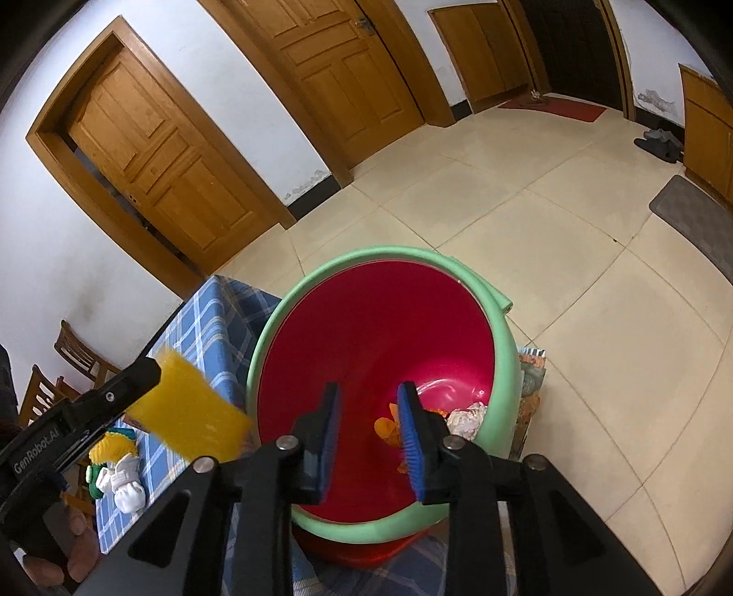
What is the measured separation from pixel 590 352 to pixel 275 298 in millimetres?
748

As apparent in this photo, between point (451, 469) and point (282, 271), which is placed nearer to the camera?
point (451, 469)

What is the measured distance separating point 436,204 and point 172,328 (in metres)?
1.109

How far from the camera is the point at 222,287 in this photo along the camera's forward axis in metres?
0.399

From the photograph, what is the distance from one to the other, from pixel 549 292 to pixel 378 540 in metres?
0.791

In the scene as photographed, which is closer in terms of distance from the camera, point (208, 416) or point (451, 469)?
point (451, 469)

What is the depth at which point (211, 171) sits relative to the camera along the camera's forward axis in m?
1.454

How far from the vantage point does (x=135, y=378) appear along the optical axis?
117 mm

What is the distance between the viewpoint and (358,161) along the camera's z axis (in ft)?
5.903

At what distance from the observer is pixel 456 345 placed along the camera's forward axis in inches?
13.94

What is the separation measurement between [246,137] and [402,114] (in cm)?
114.7

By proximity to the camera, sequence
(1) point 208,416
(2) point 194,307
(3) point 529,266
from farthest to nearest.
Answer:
(3) point 529,266, (2) point 194,307, (1) point 208,416

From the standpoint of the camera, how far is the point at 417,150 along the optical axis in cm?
154.6

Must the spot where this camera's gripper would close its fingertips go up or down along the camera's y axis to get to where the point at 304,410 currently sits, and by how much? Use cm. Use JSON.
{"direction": "down", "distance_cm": 7.3}

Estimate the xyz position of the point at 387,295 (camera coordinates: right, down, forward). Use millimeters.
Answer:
(21, -24, 298)

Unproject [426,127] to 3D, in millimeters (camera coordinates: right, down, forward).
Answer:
(444, -1447, 1743)

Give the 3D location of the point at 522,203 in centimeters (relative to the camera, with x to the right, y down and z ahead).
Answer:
(60.7, -45.0, 91.6)

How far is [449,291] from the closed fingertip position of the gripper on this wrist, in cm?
14.4

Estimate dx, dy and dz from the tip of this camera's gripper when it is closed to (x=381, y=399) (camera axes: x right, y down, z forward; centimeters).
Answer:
(2.0, 8.9, 29.4)

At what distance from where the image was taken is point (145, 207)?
1440 millimetres

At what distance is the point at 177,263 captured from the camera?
5.560ft

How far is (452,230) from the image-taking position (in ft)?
3.315

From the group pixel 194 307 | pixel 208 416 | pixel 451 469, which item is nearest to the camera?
pixel 451 469

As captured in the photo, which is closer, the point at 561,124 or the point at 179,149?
the point at 561,124

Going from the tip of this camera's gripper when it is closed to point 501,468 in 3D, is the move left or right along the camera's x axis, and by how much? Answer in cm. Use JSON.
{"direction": "right", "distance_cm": 4.0}

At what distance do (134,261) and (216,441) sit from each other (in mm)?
1953

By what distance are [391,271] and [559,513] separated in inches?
9.43
